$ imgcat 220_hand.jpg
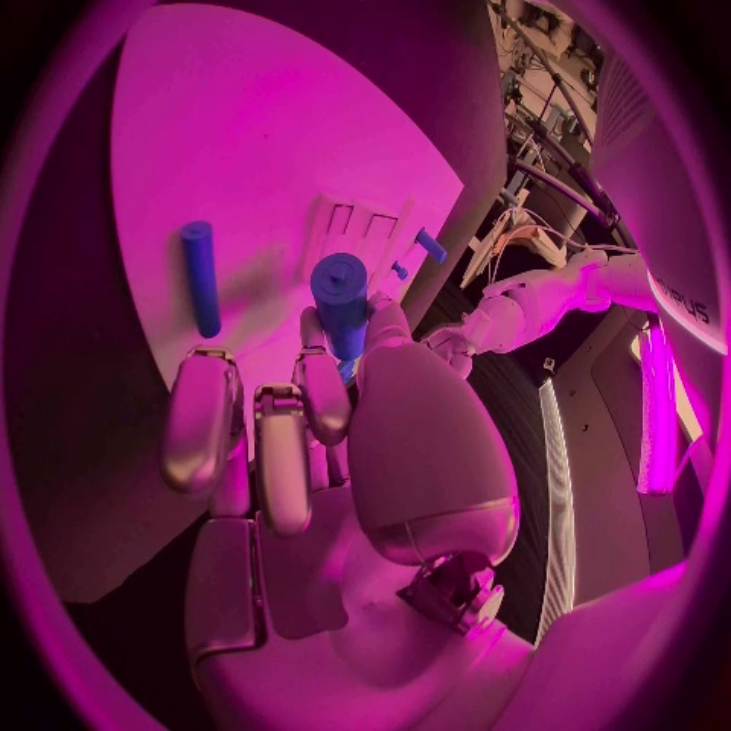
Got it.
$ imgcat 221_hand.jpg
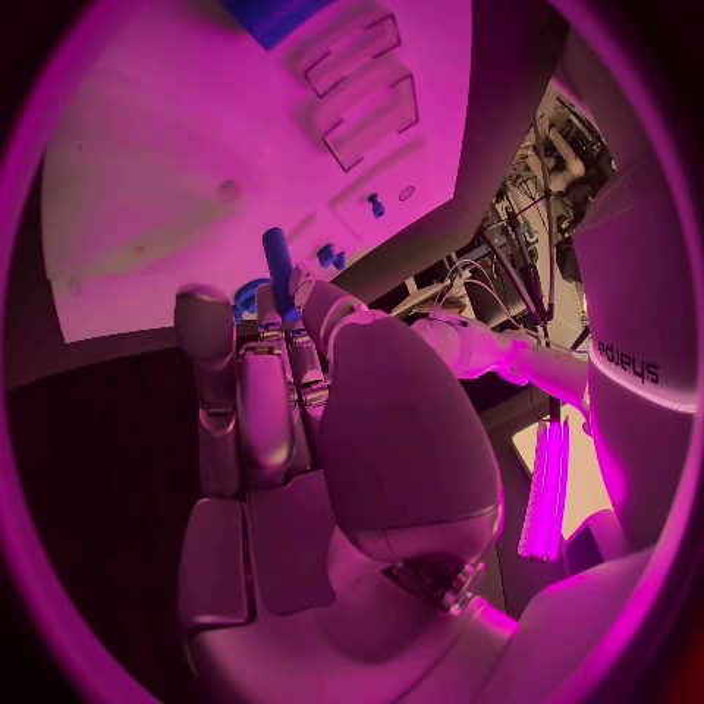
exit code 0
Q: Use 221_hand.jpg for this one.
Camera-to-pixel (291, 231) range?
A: 189mm from the camera.
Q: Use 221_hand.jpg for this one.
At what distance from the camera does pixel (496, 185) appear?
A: Estimated at 267mm.
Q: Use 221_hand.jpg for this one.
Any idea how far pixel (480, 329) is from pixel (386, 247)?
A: About 246mm.
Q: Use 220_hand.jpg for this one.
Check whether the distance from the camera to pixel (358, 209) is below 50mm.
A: No.
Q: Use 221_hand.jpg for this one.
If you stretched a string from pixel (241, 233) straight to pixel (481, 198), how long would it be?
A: They're about 438mm apart.
